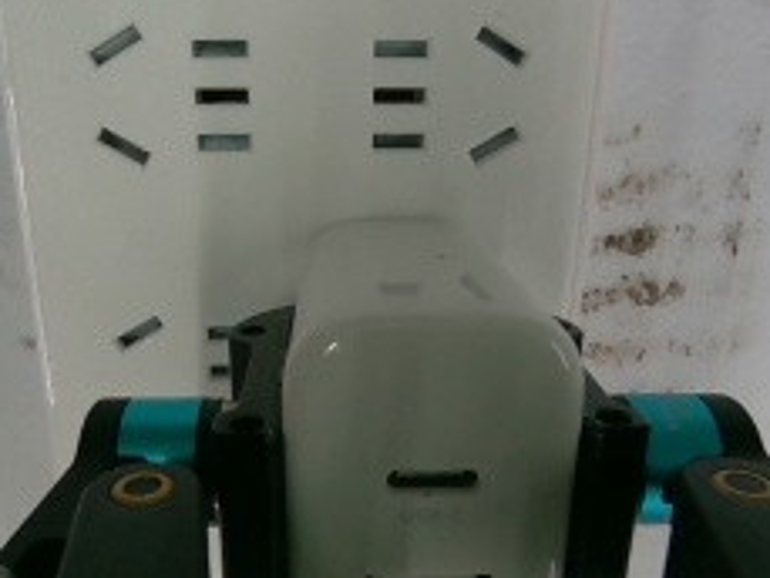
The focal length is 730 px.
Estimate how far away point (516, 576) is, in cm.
7.8
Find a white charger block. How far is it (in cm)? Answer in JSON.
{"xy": [435, 381], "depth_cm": 6.9}
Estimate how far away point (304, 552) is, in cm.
7.7
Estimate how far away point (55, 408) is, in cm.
11.8
